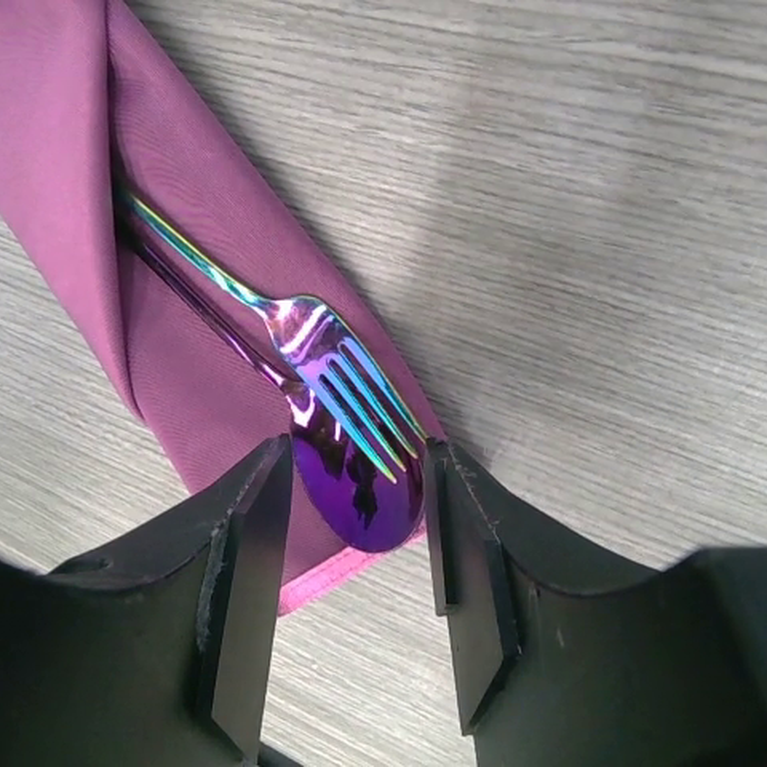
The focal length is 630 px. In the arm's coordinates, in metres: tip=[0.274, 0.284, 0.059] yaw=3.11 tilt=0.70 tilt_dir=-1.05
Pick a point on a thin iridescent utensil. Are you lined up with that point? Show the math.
Thin iridescent utensil: pixel (312, 336)
Where the gripper would land if it went straight down: (399, 421)
Error right in the picture ≈ -0.028 m
Error up in the picture ≈ 0.021 m
Picture right, in the arm's axes = (cos(yaw), sin(yaw)) = (cos(3.11), sin(3.11)) = (-1.000, 0.032)
Picture up, in the arm's axes = (-sin(yaw), cos(yaw)) = (-0.032, -1.000)
Move = error right × picture right + error up × picture up = -0.028 × (-1.000, 0.032) + 0.021 × (-0.032, -1.000) = (0.027, -0.022) m
Goal = tip + move = (0.274, 0.284) + (0.027, -0.022) = (0.301, 0.262) m
Length of the move = √(0.027² + (-0.022)²) = 0.035 m
Lined up (within 0.02 m)? 0.035 ≥ 0.02, so no
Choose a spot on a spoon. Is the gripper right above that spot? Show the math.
Spoon: pixel (369, 510)
Where the gripper would land if it went straight down: (399, 421)
Error right in the picture ≈ -0.006 m
Error up in the picture ≈ -0.025 m
Picture right, in the arm's axes = (cos(yaw), sin(yaw)) = (cos(3.11), sin(3.11)) = (-1.000, 0.032)
Picture up, in the arm's axes = (-sin(yaw), cos(yaw)) = (-0.032, -1.000)
Move = error right × picture right + error up × picture up = -0.006 × (-1.000, 0.032) + (-0.025) × (-0.032, -1.000) = (0.007, 0.025) m
Goal = tip + move = (0.274, 0.284) + (0.007, 0.025) = (0.281, 0.309) m
Length of the move = √(0.007² + 0.025²) = 0.026 m
Lined up (within 0.02 m)? 0.026 ≥ 0.02, so no
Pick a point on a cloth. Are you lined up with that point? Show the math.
Cloth: pixel (45, 91)
Where the gripper would land if it went straight down: (399, 421)
Error right in the picture ≈ -0.101 m
Error up in the picture ≈ 0.088 m
Picture right, in the arm's axes = (cos(yaw), sin(yaw)) = (cos(3.11), sin(3.11)) = (-1.000, 0.032)
Picture up, in the arm's axes = (-sin(yaw), cos(yaw)) = (-0.032, -1.000)
Move = error right × picture right + error up × picture up = -0.101 × (-1.000, 0.032) + 0.088 × (-0.032, -1.000) = (0.098, -0.091) m
Goal = tip + move = (0.274, 0.284) + (0.098, -0.091) = (0.372, 0.193) m
Length of the move = √(0.098² + (-0.091)²) = 0.134 m
Lined up (within 0.02 m)? 0.134 ≥ 0.02, so no
